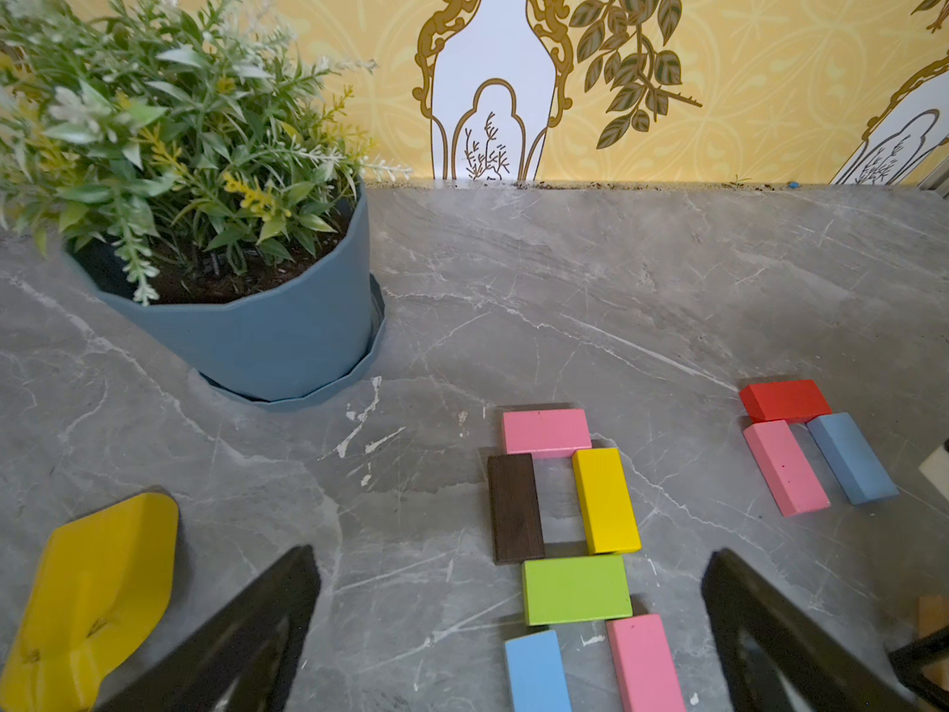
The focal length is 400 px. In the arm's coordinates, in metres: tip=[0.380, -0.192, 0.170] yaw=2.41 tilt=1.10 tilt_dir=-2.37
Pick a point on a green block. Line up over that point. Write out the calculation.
Green block: pixel (577, 589)
Spot straight below the gripper: (467, 617)
Gap right in the image: about 0.062 m
Gap up in the image: about 0.012 m
Image right, in the arm's axes = (cos(yaw), sin(yaw)) = (cos(2.41), sin(2.41)) = (-0.744, 0.668)
Image up, in the arm's axes = (-sin(yaw), cos(yaw)) = (-0.668, -0.744)
Move = gap right * image right + gap up * image up = 0.062 * (-0.744, 0.668) + 0.012 * (-0.668, -0.744) = (-0.054, 0.032) m
Target = tip + move = (0.380, -0.192) + (-0.054, 0.032) = (0.326, -0.160) m
Length of the move = sqrt((-0.054)^2 + 0.032^2) = 0.063 m
Lined up before moving (within 0.02 m)? 0.063 >= 0.02, so no
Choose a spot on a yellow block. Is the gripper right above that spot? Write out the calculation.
Yellow block: pixel (604, 495)
Spot straight below the gripper: (467, 617)
Gap right in the image: about 0.085 m
Gap up in the image: about 0.061 m
Image right, in the arm's axes = (cos(yaw), sin(yaw)) = (cos(2.41), sin(2.41)) = (-0.744, 0.668)
Image up, in the arm's axes = (-sin(yaw), cos(yaw)) = (-0.668, -0.744)
Move = gap right * image right + gap up * image up = 0.085 * (-0.744, 0.668) + 0.061 * (-0.668, -0.744) = (-0.104, 0.011) m
Target = tip + move = (0.380, -0.192) + (-0.104, 0.011) = (0.276, -0.181) m
Length of the move = sqrt((-0.104)^2 + 0.011^2) = 0.105 m
Lined up (within 0.02 m)? 0.105 >= 0.02, so no
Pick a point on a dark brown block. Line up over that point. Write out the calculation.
Dark brown block: pixel (518, 530)
Spot straight below the gripper: (467, 617)
Gap right in the image: about 0.028 m
Gap up in the image: about 0.041 m
Image right, in the arm's axes = (cos(yaw), sin(yaw)) = (cos(2.41), sin(2.41)) = (-0.744, 0.668)
Image up, in the arm's axes = (-sin(yaw), cos(yaw)) = (-0.668, -0.744)
Move = gap right * image right + gap up * image up = 0.028 * (-0.744, 0.668) + 0.041 * (-0.668, -0.744) = (-0.048, -0.012) m
Target = tip + move = (0.380, -0.192) + (-0.048, -0.012) = (0.332, -0.204) m
Length of the move = sqrt((-0.048)^2 + (-0.012)^2) = 0.049 m
Lined up before moving (within 0.02 m)? 0.049 >= 0.02, so no
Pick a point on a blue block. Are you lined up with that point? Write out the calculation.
Blue block: pixel (850, 455)
Spot straight below the gripper: (467, 617)
Gap right in the image: about 0.272 m
Gap up in the image: about 0.092 m
Image right, in the arm's axes = (cos(yaw), sin(yaw)) = (cos(2.41), sin(2.41)) = (-0.744, 0.668)
Image up, in the arm's axes = (-sin(yaw), cos(yaw)) = (-0.668, -0.744)
Move = gap right * image right + gap up * image up = 0.272 * (-0.744, 0.668) + 0.092 * (-0.668, -0.744) = (-0.264, 0.113) m
Target = tip + move = (0.380, -0.192) + (-0.264, 0.113) = (0.116, -0.079) m
Length of the move = sqrt((-0.264)^2 + 0.113^2) = 0.287 m
Lined up (within 0.02 m)? 0.287 >= 0.02, so no
